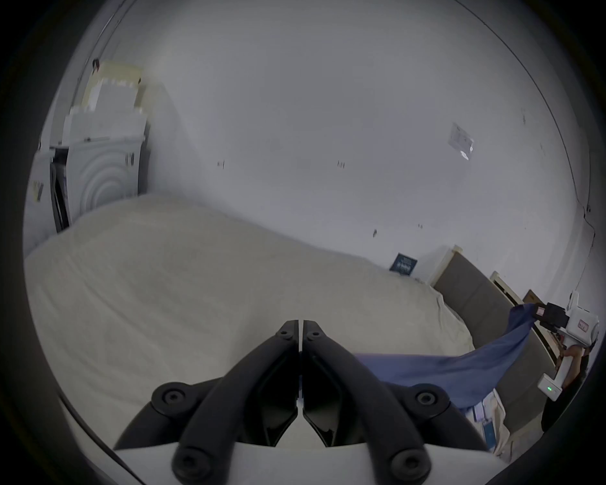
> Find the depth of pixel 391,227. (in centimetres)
100.8 cm
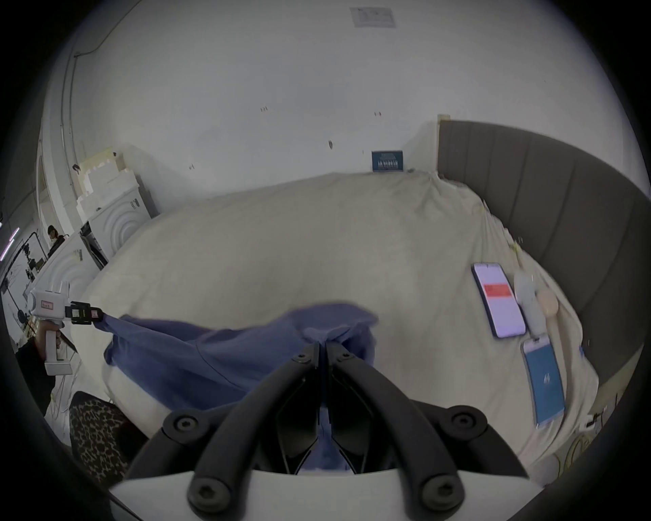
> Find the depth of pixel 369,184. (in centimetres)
77.3 cm
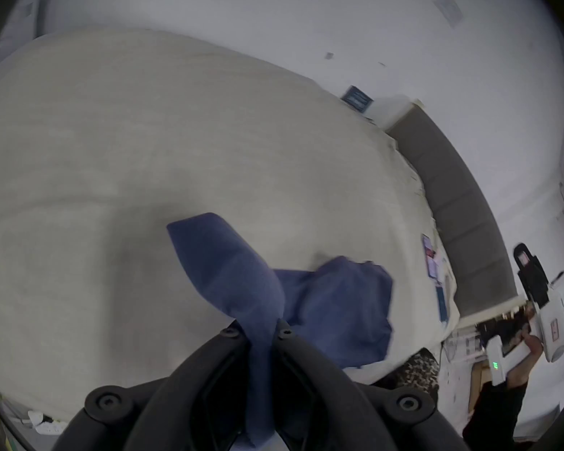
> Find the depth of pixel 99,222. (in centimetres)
18.0 cm
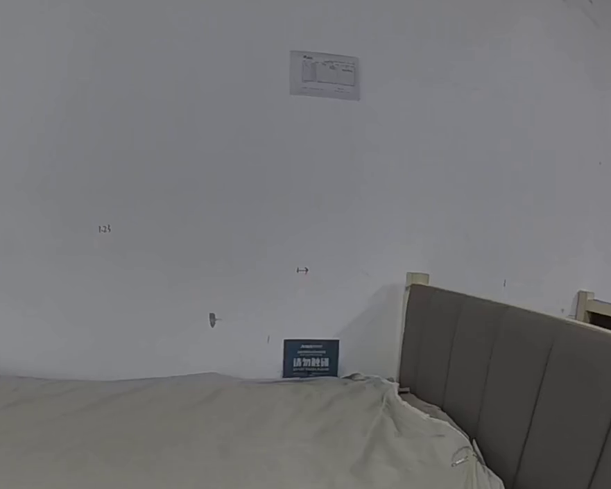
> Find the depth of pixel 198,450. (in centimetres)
64.2 cm
